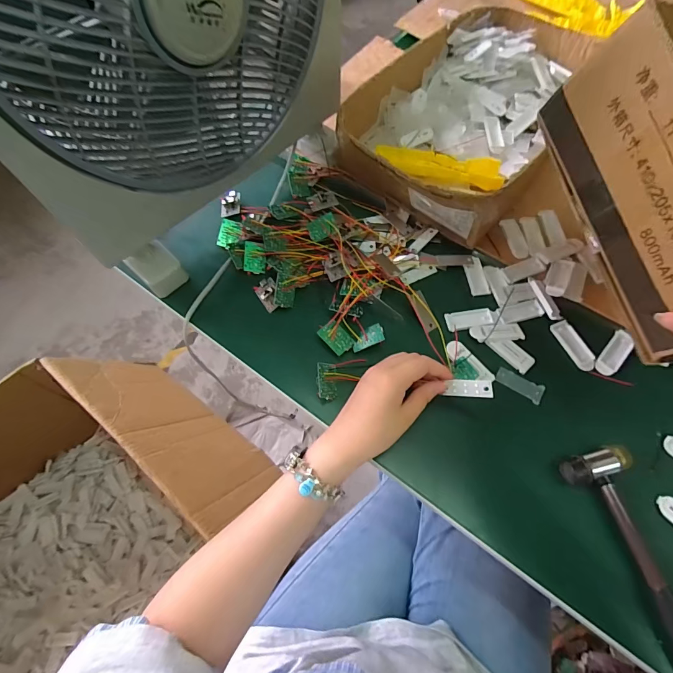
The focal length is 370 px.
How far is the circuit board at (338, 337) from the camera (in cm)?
39.8
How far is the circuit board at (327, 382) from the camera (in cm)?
37.9
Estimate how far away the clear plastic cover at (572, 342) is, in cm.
40.4
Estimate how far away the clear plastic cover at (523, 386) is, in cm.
38.5
